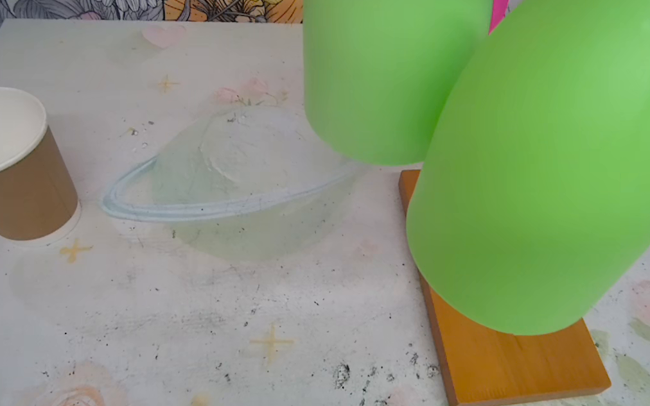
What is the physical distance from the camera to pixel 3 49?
1.801 feet

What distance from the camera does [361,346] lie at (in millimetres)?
328

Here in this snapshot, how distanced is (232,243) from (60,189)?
138mm

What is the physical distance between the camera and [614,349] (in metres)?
0.329

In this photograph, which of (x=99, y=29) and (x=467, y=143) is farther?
(x=99, y=29)

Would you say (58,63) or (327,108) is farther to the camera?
(58,63)

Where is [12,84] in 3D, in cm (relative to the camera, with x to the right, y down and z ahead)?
(-33.2, -11.4, 50.9)

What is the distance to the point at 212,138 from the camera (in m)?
0.469

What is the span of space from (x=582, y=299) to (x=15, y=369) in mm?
363

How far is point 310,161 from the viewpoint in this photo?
454mm

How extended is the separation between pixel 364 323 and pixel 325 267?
0.195 feet

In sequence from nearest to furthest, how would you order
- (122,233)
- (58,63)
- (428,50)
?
(428,50) → (122,233) → (58,63)

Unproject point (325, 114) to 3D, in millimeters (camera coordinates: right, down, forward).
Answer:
(1, -35, 194)

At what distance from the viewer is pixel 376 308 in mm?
350

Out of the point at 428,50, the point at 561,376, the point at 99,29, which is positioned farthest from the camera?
the point at 99,29

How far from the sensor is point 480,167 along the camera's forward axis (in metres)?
0.120

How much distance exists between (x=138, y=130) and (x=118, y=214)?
10.5cm

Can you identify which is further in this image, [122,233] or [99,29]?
[99,29]

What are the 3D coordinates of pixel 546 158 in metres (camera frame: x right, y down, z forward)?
(0.055, -0.010, 0.105)

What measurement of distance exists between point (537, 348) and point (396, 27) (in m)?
0.257

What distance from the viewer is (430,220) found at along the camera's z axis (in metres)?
0.153

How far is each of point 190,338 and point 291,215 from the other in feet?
0.447

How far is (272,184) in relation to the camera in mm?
432
